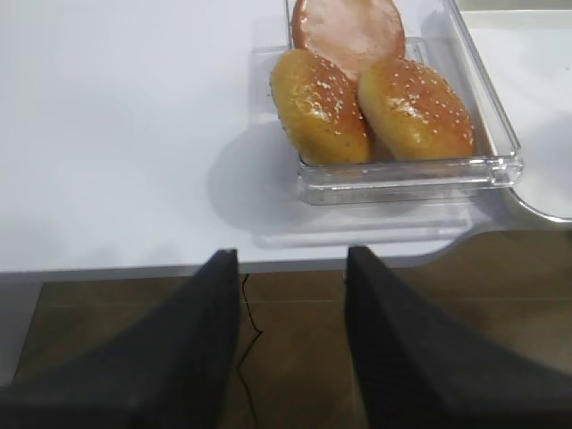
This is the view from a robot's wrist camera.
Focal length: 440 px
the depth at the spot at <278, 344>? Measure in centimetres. 109.5 cm
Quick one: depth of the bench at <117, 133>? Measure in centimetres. 34.8 cm
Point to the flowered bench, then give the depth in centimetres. not in view
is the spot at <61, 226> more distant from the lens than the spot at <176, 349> yes
